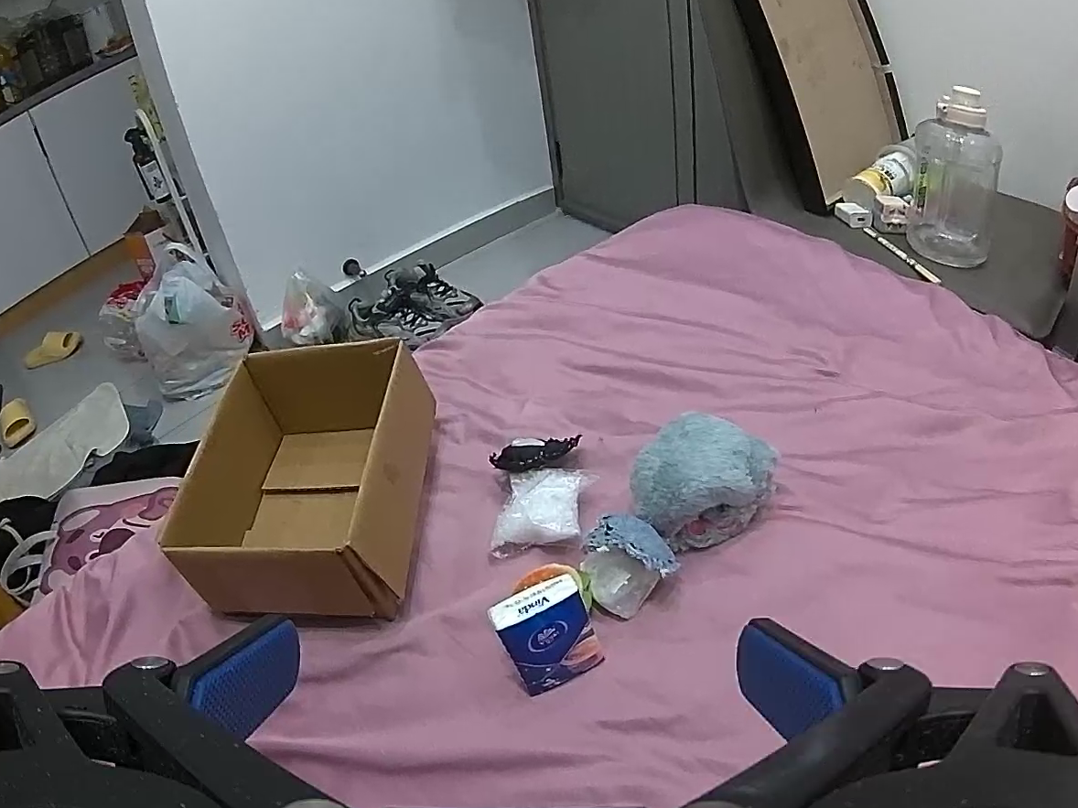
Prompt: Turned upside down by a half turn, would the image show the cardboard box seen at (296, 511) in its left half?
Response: no

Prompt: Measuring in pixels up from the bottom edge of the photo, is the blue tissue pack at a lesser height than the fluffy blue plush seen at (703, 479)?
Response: yes

